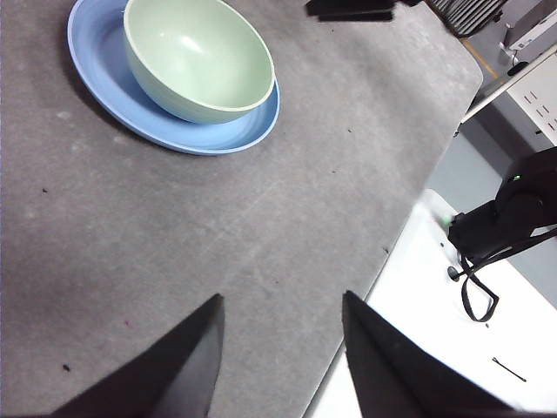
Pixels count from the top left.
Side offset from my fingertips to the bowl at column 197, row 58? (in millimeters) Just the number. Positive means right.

-92

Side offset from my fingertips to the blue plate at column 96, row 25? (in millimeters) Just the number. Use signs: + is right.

-169

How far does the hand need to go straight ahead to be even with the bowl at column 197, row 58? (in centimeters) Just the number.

34.0

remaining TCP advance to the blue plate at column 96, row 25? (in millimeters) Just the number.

284

